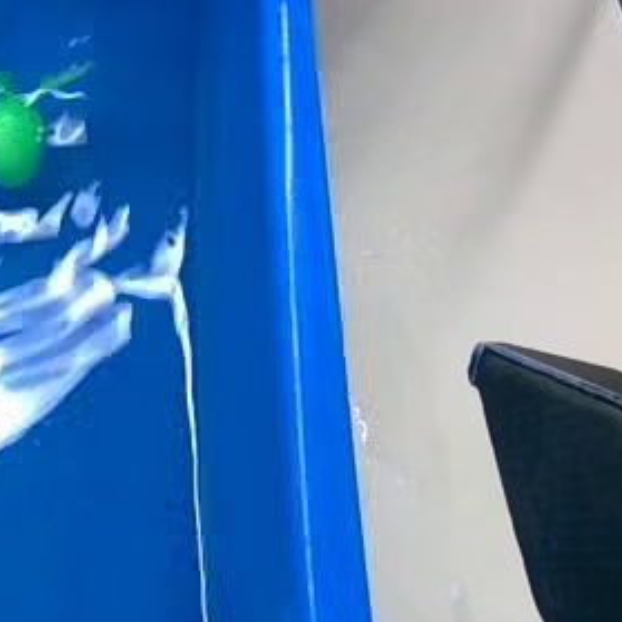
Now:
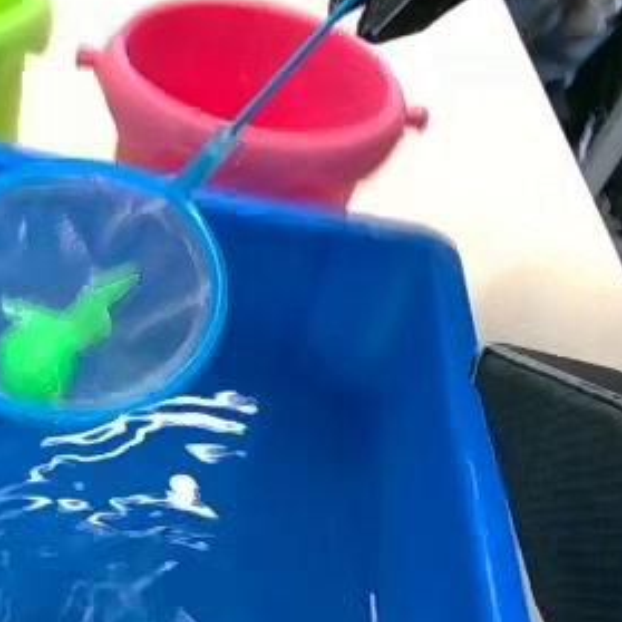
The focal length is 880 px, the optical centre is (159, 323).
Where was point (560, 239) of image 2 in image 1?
out of view
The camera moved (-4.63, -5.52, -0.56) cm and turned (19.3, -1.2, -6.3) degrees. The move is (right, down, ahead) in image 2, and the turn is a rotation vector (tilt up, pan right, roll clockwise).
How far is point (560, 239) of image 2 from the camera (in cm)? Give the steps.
Match in image 1: out of view, so can't triangulate
Estimated depth ≈ 43.9 cm
